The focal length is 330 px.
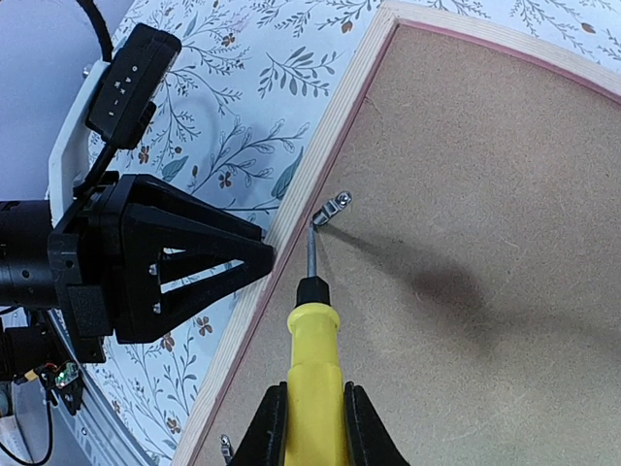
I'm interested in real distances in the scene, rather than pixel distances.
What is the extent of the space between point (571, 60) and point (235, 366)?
10.06 inches

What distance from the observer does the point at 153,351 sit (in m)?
0.240

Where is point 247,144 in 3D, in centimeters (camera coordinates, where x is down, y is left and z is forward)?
(-5.9, 4.4, 21.7)

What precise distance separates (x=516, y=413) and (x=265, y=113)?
9.10 inches

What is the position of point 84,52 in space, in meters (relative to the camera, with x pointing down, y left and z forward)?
(-0.272, 0.347, 0.370)

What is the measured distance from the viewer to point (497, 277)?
0.438 ft

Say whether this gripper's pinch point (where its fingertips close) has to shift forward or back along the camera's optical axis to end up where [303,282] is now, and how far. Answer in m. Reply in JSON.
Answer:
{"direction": "forward", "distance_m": 0.035}

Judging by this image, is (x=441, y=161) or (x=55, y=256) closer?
(x=55, y=256)

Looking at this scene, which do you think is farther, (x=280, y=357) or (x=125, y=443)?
(x=125, y=443)

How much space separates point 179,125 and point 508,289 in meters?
0.260

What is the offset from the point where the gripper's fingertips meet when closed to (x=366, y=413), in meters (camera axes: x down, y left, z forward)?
(-0.008, -0.012, -0.022)

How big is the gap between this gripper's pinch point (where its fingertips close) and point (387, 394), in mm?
73

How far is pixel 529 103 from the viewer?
5.18 inches

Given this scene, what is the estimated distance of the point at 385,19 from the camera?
0.533ft

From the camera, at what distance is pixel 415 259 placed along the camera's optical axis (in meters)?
0.151

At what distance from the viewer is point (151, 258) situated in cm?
12.9

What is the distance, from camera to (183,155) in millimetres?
244

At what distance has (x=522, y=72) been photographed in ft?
0.437

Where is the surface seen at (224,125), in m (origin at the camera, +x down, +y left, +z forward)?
(-0.077, 0.064, 0.229)

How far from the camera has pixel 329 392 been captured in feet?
0.273

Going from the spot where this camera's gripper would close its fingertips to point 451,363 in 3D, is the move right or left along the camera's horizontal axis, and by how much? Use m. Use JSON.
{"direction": "right", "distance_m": 0.064}

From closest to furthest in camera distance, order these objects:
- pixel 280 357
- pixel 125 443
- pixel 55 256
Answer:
pixel 55 256
pixel 280 357
pixel 125 443

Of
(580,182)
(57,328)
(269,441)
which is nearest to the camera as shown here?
(269,441)

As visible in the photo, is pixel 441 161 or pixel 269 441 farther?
pixel 441 161

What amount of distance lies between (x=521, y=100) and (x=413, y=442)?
180 millimetres

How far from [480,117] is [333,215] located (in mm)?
91

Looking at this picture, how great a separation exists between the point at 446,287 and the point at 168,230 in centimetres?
12.6
